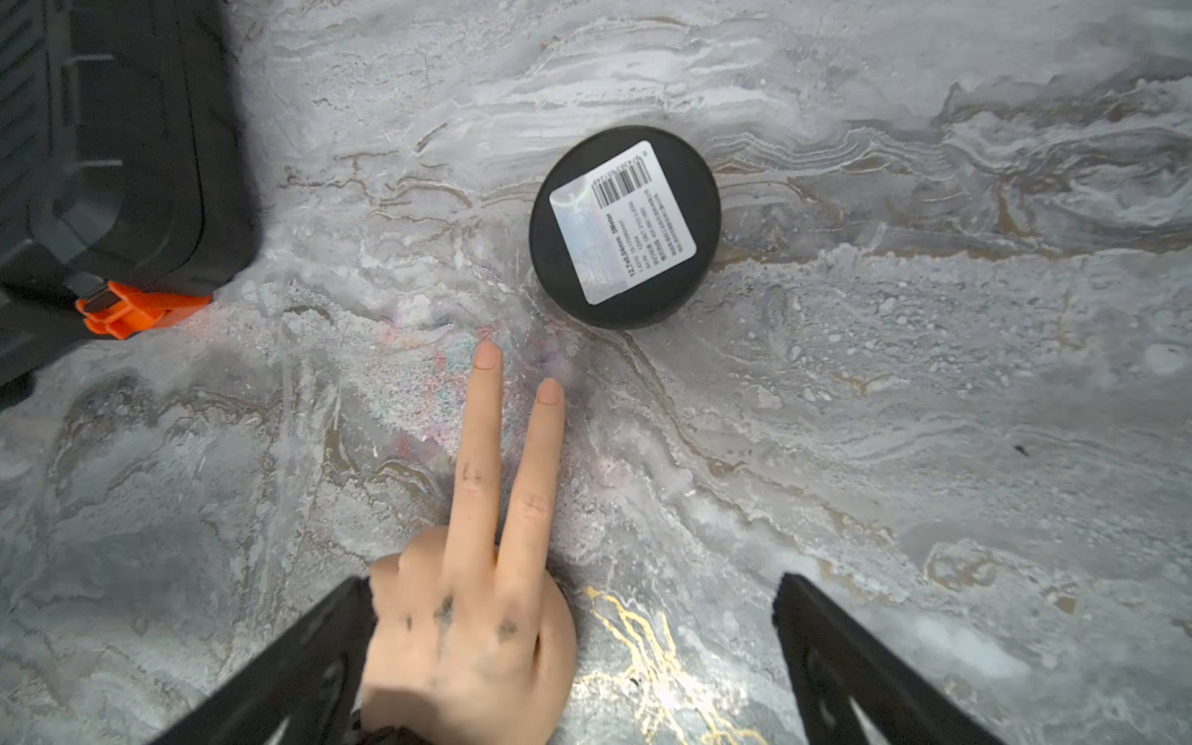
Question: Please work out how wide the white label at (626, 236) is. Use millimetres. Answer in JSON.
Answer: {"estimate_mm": 50}

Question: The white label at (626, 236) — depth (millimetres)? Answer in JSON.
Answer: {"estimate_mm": 181}

